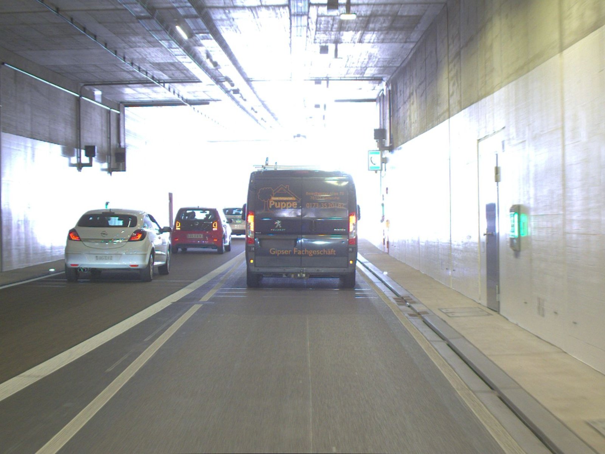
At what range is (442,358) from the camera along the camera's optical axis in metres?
13.4

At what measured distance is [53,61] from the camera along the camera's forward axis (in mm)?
30958

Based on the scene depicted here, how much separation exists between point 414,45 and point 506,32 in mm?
11657

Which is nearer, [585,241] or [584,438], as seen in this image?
[584,438]

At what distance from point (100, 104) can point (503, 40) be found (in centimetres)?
2223

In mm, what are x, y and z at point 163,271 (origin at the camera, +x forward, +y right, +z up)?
(25224, -2711, -860)

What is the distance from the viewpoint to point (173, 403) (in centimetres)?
1034

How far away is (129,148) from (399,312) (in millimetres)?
25842

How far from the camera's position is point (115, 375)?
11888mm

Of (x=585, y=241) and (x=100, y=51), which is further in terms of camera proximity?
(x=100, y=51)

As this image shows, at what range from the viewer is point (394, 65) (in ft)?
110

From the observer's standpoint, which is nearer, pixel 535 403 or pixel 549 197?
pixel 535 403

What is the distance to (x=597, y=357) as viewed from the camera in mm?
12146

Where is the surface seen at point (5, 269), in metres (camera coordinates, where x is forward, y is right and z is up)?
(27.22, -6.27, -0.88)

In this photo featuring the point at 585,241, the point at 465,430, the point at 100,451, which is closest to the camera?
the point at 100,451

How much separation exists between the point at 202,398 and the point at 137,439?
1983 millimetres

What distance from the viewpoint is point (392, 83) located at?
39.1 meters

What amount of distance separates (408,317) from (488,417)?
8284mm

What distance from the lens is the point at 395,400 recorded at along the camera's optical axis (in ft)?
34.6

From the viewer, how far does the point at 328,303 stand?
65.9ft

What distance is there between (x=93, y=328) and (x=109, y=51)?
14.3 metres

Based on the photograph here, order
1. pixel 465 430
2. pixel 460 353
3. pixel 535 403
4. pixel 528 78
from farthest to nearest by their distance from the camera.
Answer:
pixel 528 78 → pixel 460 353 → pixel 535 403 → pixel 465 430

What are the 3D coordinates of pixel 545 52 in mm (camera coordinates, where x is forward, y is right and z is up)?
(14660, 2739, 1952)
